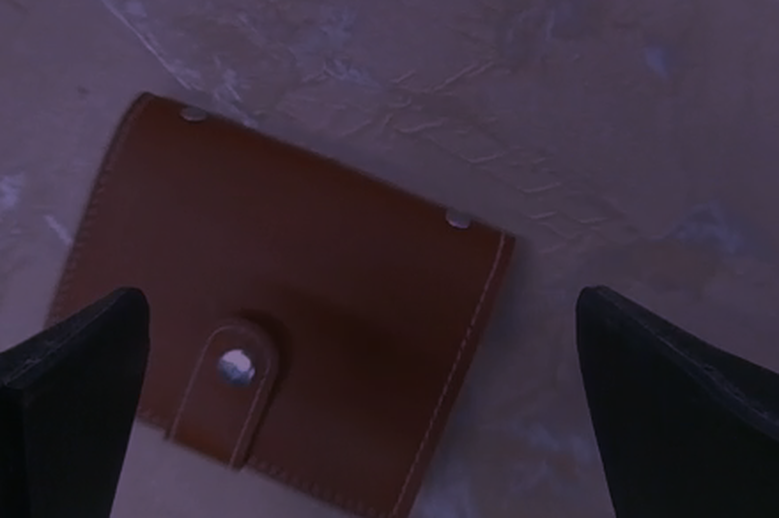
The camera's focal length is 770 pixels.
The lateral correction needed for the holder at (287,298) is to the left.
